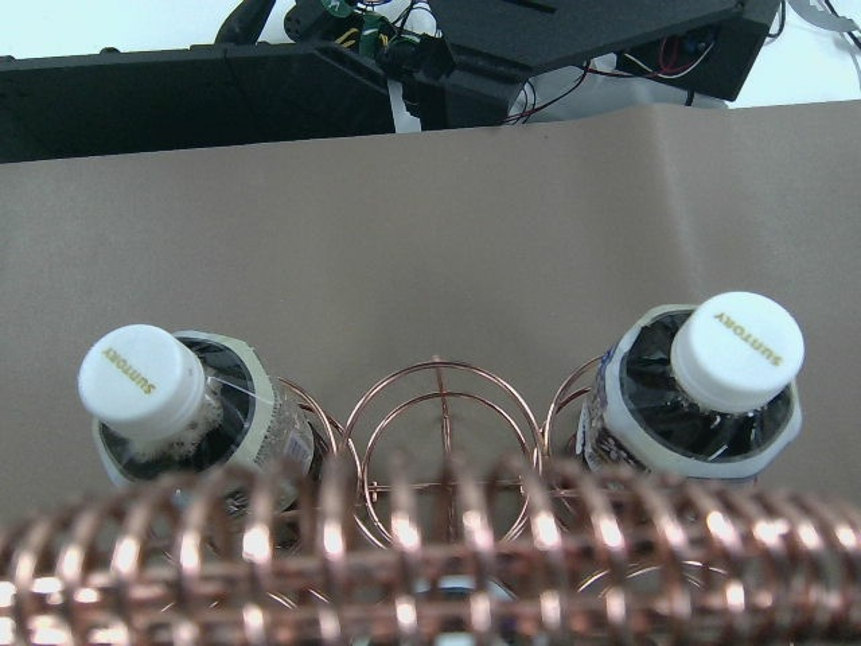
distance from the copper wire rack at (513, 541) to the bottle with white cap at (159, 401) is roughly 109 mm
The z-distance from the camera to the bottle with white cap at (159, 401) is 172 mm.
